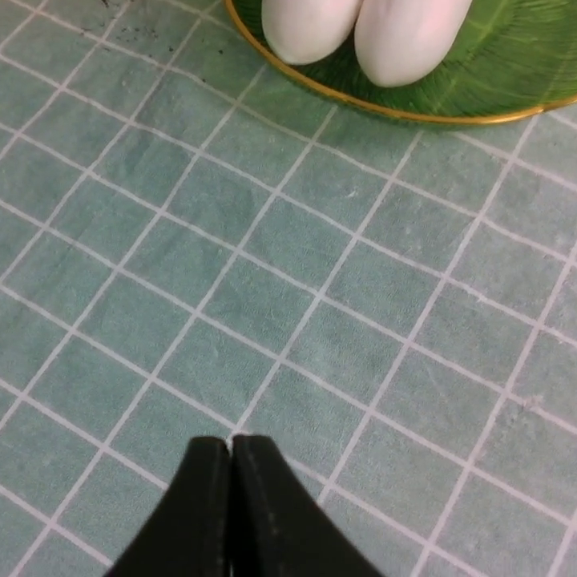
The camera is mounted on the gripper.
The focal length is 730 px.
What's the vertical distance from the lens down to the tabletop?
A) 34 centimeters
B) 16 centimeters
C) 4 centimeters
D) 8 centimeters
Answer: A)
